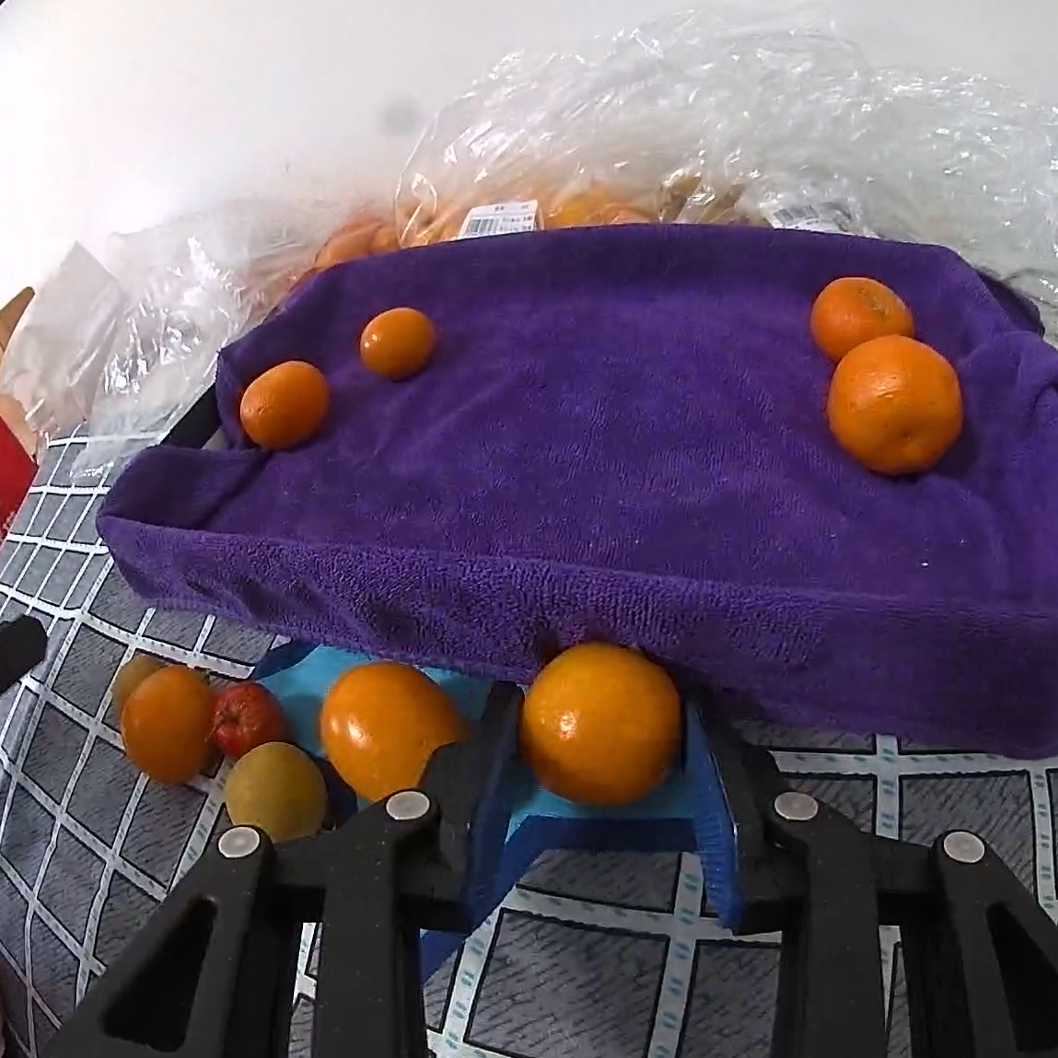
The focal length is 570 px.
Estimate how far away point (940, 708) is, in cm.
10.4
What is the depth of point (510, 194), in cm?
29.6
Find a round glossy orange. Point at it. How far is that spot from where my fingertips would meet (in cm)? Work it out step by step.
Where the fingertips would meet: at (606, 710), depth ≈ 12.9 cm
Round glossy orange: at (602, 722), depth ≈ 10.0 cm
Forward = object depth - fingertip depth = 10.0 - 12.9 = -2.9 cm
Right of the fingertips ≈ -0.1 cm
Down from the fingertips ≈ -0.6 cm
Distance = sqrt(forward^2 + right^2 + down^2) = sqrt((-2.9)^2 + (-0.1)^2 + (-0.6)^2) = 3.0 cm
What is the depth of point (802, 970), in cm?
4.7
